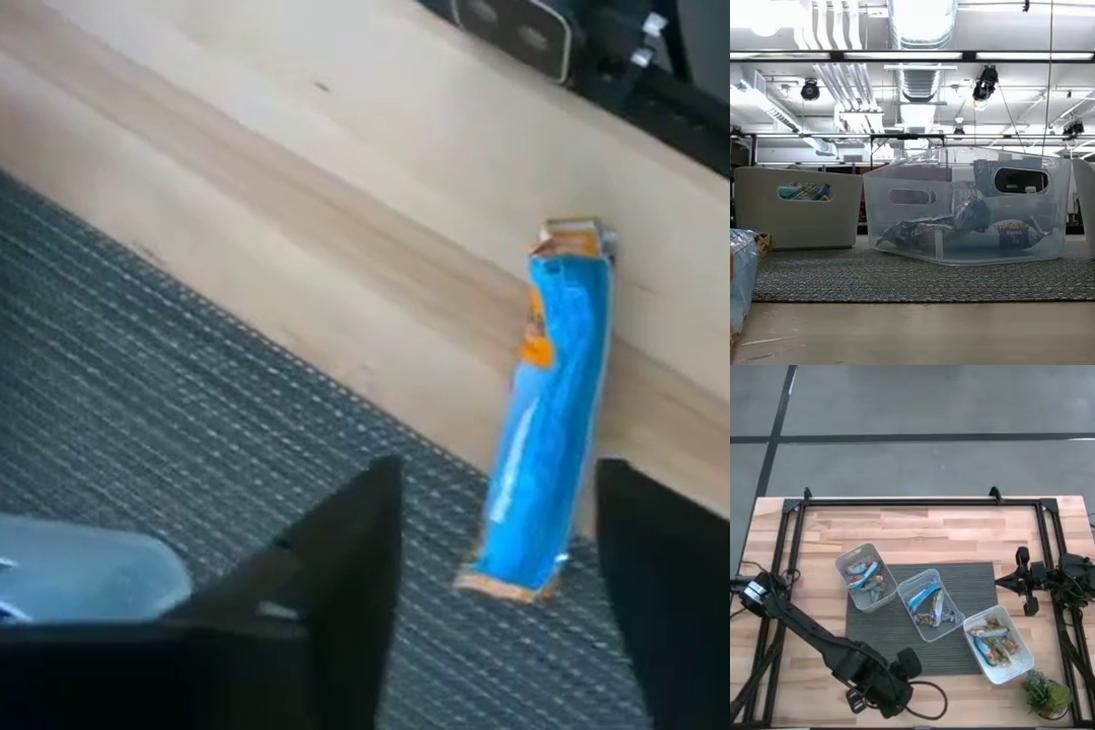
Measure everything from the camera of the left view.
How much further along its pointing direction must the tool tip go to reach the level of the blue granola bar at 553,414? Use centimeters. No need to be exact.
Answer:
10 centimeters.
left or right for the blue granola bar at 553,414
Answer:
Right.
